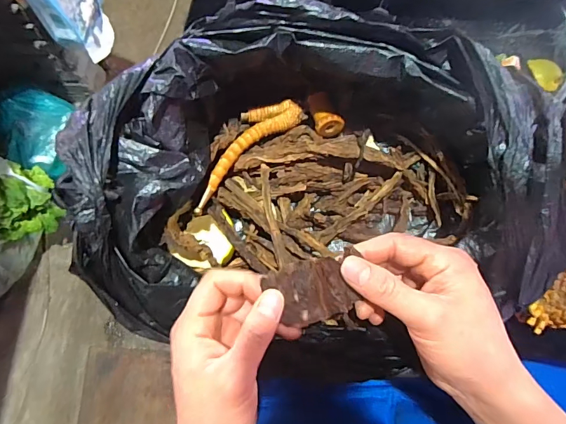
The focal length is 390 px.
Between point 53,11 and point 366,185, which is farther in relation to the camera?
point 53,11

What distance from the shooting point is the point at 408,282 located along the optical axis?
29.6 cm

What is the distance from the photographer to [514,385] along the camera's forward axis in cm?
24.2

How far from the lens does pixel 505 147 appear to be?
257 mm

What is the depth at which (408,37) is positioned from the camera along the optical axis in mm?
300

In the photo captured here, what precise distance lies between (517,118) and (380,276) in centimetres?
13.5

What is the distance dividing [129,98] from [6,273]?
0.982 metres

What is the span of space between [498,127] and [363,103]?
0.476ft

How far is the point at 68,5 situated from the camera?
874 mm

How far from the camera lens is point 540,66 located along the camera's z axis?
418mm

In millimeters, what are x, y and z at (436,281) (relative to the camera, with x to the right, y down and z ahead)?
(99, 45, 260)

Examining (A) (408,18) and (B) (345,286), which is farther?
(A) (408,18)

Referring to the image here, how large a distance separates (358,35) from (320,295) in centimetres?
19.8

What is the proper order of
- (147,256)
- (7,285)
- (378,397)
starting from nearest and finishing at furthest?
1. (147,256)
2. (378,397)
3. (7,285)

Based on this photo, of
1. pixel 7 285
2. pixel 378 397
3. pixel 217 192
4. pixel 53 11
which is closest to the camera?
pixel 217 192

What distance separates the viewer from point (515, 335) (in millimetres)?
354

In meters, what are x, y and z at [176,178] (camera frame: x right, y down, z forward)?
(-0.081, -0.025, 0.293)

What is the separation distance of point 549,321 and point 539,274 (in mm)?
76

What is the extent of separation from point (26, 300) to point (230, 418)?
114.1 cm

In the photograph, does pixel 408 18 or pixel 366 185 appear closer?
pixel 366 185

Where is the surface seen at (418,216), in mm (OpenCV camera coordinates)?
(129, 4, 379)

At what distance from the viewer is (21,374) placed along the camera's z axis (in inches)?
41.64

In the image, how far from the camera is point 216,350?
0.255 m
